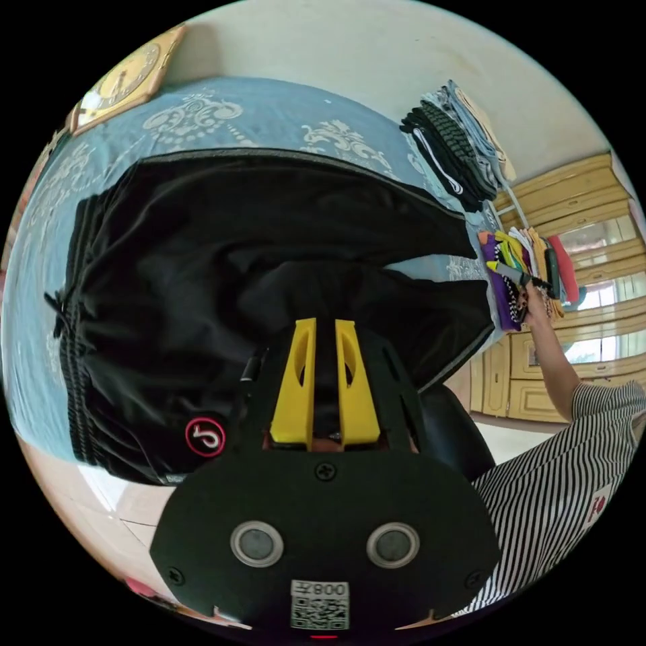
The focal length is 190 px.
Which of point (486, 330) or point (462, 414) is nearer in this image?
point (462, 414)

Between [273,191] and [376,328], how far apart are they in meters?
0.280

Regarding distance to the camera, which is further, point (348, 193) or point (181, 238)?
point (348, 193)

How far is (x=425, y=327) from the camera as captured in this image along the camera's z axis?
356 millimetres

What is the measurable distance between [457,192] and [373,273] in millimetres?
597

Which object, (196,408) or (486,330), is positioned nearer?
(196,408)

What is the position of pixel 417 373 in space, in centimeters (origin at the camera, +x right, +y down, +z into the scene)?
(17.6, 8.7, 33.1)

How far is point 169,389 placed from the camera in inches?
6.86

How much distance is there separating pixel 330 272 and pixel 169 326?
225 millimetres

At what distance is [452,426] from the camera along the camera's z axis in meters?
0.335

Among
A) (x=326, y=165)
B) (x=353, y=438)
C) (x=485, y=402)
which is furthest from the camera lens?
(x=485, y=402)

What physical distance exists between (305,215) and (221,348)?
23.4 cm

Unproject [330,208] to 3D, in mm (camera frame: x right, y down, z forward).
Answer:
(8, -212, 296)

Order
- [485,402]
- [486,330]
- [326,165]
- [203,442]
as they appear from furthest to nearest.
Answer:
[485,402] > [486,330] > [326,165] > [203,442]

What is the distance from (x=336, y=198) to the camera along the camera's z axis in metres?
0.305

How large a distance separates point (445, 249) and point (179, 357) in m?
0.651

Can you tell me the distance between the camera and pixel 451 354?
1.275ft

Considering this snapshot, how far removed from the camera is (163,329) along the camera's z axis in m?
0.175

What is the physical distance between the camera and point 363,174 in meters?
0.335

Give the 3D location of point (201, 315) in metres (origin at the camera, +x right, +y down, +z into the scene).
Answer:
(-0.144, -0.015, 0.192)

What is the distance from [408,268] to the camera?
0.372 meters

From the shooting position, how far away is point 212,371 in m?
0.201

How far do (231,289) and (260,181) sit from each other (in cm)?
18.5
